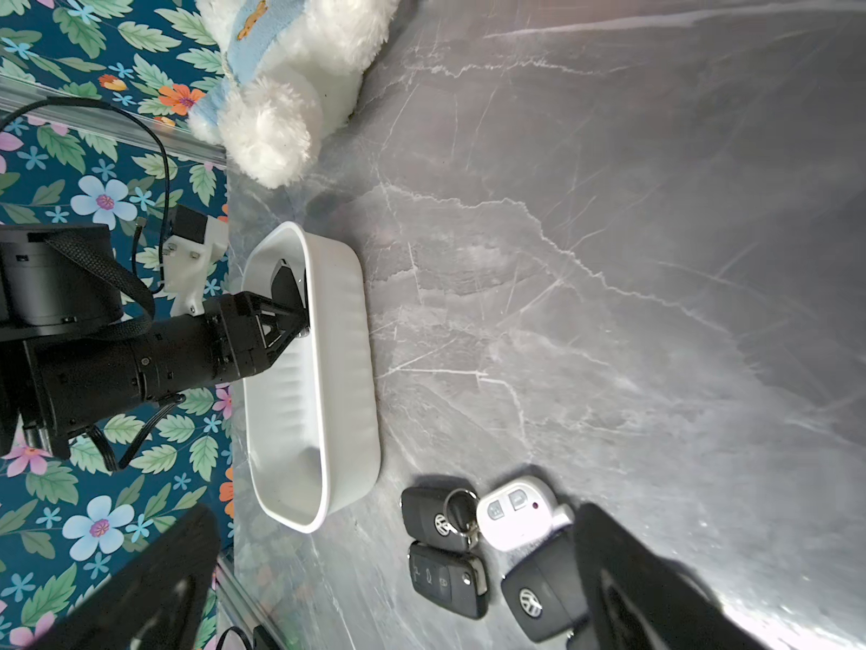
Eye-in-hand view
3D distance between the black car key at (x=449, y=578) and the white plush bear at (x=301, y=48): 38.1cm
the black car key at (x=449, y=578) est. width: 3.6cm
